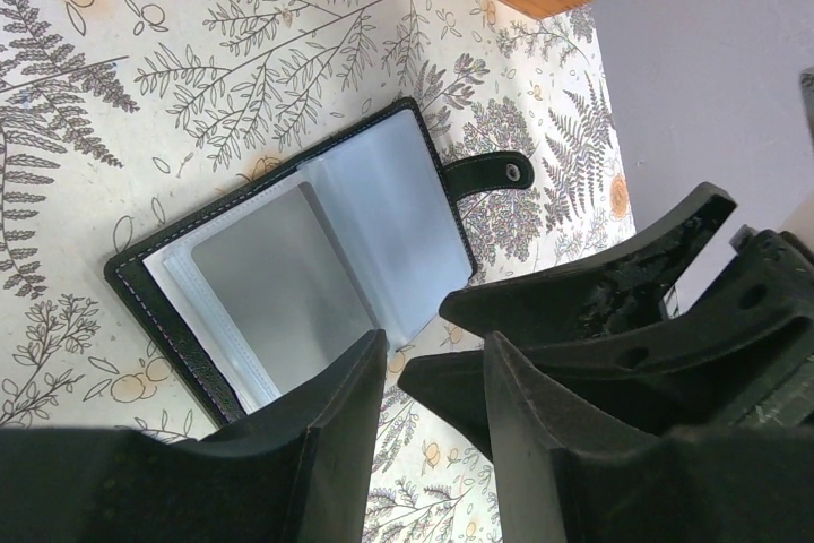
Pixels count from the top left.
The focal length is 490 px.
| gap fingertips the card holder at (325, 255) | 7.1 centimetres |
